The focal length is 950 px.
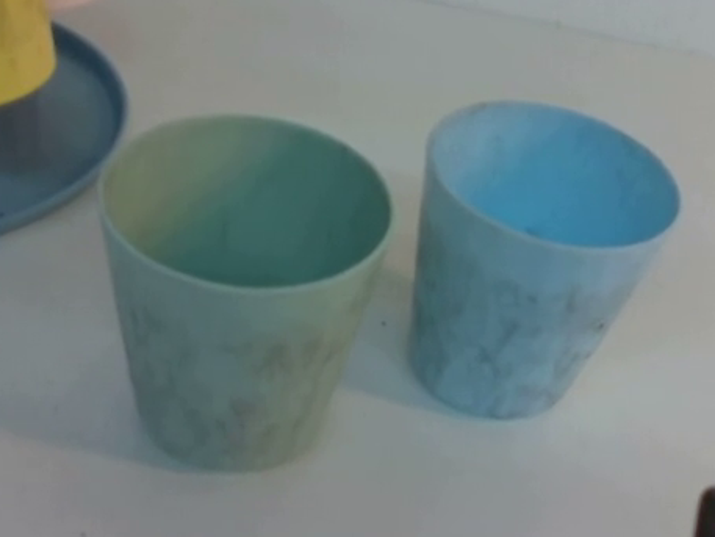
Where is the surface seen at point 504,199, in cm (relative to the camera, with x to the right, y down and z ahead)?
(5.2, -2.5, 33.7)

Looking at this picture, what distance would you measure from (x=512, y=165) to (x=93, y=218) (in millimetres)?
165

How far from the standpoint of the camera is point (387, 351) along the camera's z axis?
1.134ft

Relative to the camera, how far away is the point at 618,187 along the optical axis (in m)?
0.32

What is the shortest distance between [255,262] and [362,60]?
23.3cm

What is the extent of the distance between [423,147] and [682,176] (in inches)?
5.26

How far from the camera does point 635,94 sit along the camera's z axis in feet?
1.76

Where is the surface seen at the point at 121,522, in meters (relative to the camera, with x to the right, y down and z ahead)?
(-0.068, 0.073, 0.274)

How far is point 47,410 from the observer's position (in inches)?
11.82

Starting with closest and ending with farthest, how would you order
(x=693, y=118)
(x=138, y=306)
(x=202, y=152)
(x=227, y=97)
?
(x=138, y=306) → (x=202, y=152) → (x=227, y=97) → (x=693, y=118)

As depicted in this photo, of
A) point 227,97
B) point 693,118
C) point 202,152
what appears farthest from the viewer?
point 693,118

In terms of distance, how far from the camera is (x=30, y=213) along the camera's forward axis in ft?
1.19

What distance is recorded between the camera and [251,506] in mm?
285

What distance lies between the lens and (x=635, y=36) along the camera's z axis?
1.948ft

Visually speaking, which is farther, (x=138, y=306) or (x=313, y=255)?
(x=313, y=255)

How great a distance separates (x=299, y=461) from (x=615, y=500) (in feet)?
0.34

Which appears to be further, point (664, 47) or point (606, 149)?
point (664, 47)

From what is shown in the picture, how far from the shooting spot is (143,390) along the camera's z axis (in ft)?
0.91

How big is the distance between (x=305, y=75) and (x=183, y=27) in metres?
0.07

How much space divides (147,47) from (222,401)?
0.28 metres

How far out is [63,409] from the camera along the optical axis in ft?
0.99

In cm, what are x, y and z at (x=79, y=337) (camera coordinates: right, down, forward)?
(-9.4, 2.4, 32.6)

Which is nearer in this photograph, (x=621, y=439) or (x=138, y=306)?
(x=138, y=306)
